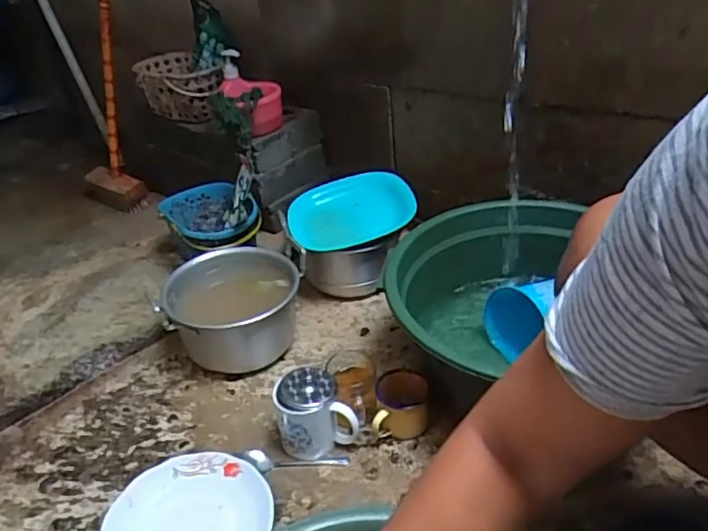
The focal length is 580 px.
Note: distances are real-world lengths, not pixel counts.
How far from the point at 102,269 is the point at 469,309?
72.3 centimetres

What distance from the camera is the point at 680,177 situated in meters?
0.252

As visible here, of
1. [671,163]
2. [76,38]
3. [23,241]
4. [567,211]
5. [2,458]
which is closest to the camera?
[671,163]

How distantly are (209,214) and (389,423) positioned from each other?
2.027 ft

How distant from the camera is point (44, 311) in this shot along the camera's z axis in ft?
3.509

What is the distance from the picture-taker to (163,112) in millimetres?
1294

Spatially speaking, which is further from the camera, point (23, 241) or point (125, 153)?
point (125, 153)

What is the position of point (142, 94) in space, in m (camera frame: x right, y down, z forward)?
(-0.477, -0.385, 1.307)

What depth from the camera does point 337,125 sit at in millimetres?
1216

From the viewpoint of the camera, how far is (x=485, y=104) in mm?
1003

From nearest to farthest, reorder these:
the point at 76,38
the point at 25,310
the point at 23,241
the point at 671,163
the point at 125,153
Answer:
the point at 671,163 → the point at 25,310 → the point at 23,241 → the point at 125,153 → the point at 76,38

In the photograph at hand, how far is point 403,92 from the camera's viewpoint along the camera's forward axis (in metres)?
1.058

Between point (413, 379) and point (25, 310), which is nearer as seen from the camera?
point (413, 379)

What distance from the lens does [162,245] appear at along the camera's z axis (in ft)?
4.050

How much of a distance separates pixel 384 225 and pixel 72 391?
1.863 feet

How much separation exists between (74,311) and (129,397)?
10.34 inches

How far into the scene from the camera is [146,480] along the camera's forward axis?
72.6 centimetres

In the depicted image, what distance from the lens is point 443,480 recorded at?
410mm

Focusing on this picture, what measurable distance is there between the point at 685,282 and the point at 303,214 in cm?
86.1

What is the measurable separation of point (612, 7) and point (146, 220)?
104.2 cm

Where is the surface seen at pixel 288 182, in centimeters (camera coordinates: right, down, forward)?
(-13.6, -17.2, 120.5)

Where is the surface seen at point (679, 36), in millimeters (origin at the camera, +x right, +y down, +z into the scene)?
(420, -295, 749)

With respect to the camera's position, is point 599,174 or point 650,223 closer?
point 650,223
